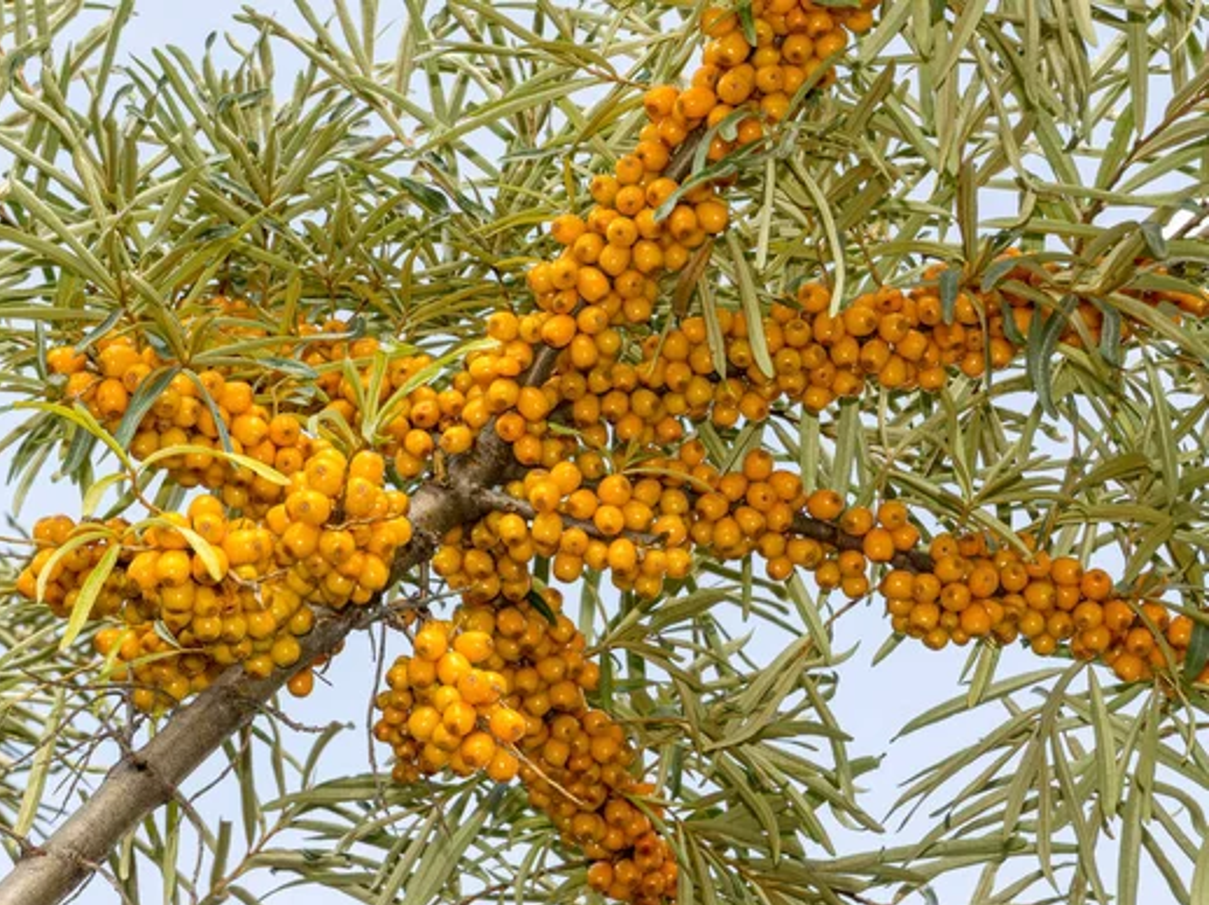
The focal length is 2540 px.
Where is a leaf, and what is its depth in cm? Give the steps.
Position in the image: (1046, 348)
Edges: (1044, 411), (1065, 297)
Size in pixels = sqrt((1065 - 1044)^2 + (411 - 297)^2) = 116 px
Actual size ≈ 2.8 cm
Depth = focal length * actual size / size in pixels = 2540 * 2.8 / 116 = 61.3 cm
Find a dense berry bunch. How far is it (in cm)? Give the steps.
Position in the image: (253, 404)
Edges: (66, 395), (458, 409)
Size in pixels = sqrt((458 - 66)^2 + (409 - 395)^2) = 392 px
Actual size ≈ 9.7 cm
Depth = focal length * actual size / size in pixels = 2540 * 9.7 / 392 = 62.9 cm
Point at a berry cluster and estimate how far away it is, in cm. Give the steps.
Position in the image: (225, 574)
Edges: (57, 612), (407, 523)
Size in pixels = sqrt((407 - 57)^2 + (612 - 523)^2) = 361 px
Actual size ≈ 8.7 cm
Depth = focal length * actual size / size in pixels = 2540 * 8.7 / 361 = 61.2 cm
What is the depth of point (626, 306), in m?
0.622
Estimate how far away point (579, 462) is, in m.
0.650
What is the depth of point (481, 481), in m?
0.646
